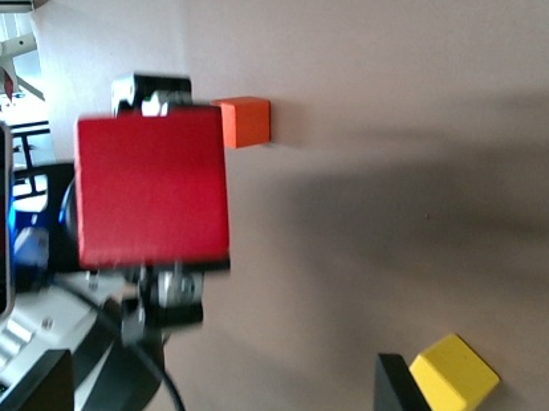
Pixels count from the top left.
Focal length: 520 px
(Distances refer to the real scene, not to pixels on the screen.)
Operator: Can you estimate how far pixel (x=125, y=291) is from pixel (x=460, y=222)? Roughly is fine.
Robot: I'd say 262 millimetres.
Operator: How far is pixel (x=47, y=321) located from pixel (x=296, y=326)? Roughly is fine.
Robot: Looks like 371 millimetres.
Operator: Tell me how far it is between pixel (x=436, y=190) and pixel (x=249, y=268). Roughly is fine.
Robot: I get 325 millimetres.
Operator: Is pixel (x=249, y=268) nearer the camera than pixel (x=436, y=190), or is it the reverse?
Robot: It's pixel (x=436, y=190).
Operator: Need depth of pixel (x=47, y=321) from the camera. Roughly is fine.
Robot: The depth is 307 millimetres.
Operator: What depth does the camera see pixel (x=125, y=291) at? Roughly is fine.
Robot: About 327 millimetres from the camera.
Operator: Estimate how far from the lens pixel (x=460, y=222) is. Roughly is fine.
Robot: Roughly 415 millimetres.
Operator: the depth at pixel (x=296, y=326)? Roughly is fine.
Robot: Close to 631 millimetres.
